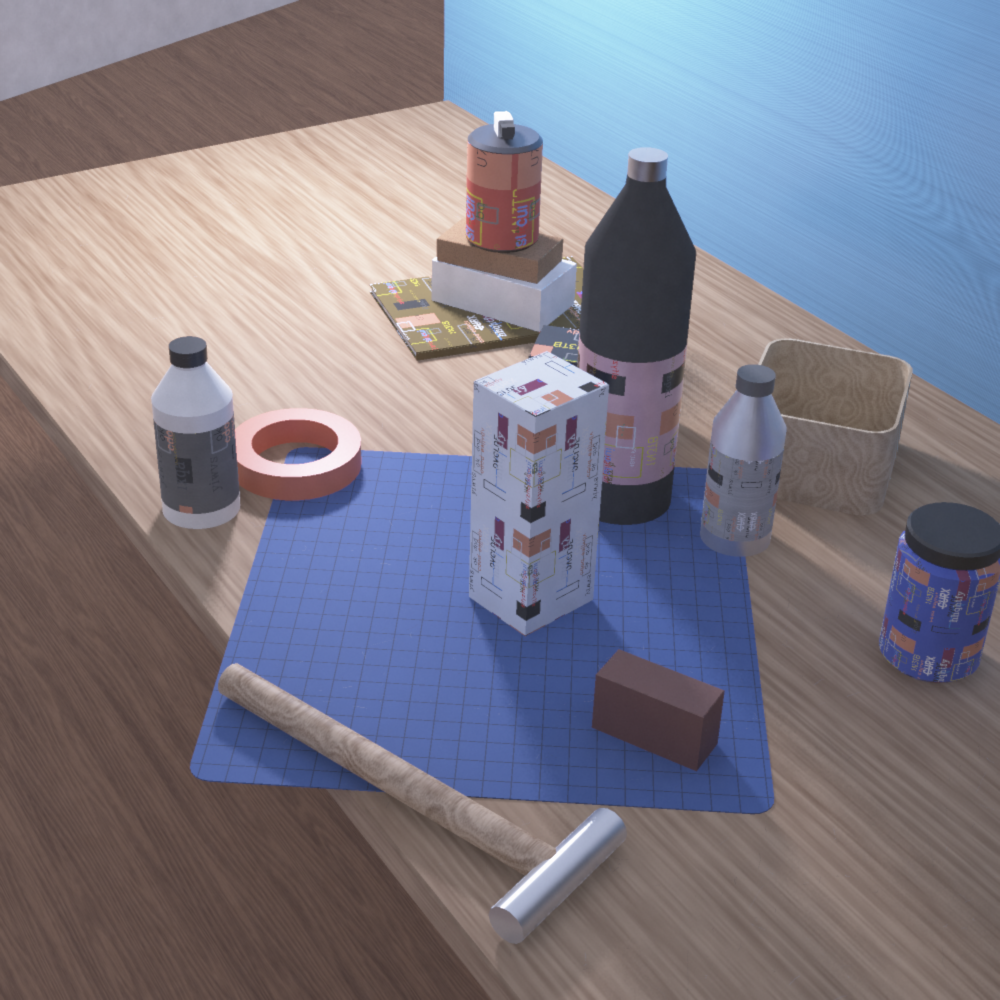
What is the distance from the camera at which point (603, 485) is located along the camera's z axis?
136.6 cm

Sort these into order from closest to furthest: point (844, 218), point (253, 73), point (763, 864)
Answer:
point (763, 864)
point (844, 218)
point (253, 73)

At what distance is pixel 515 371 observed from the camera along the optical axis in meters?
1.198

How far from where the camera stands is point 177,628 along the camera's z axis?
2.228 m

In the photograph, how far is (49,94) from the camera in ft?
12.906

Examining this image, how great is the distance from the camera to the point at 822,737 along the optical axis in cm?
116.7

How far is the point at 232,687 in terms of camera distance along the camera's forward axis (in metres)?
1.163

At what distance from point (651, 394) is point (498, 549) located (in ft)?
0.623

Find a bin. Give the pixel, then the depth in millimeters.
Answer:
(842,399), 1510 millimeters

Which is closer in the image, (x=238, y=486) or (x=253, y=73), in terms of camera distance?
(x=238, y=486)

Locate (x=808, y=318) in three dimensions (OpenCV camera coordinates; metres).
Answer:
(0.323, -0.190, 1.716)

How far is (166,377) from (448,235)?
0.450 m

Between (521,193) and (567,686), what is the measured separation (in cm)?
59.1

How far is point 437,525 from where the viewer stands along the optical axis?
1.375 m

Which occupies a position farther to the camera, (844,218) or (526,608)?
(844,218)

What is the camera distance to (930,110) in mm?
1507

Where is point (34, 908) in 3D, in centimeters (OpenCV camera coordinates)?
(-51.2, 45.0, 180.6)

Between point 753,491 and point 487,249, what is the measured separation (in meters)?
0.456
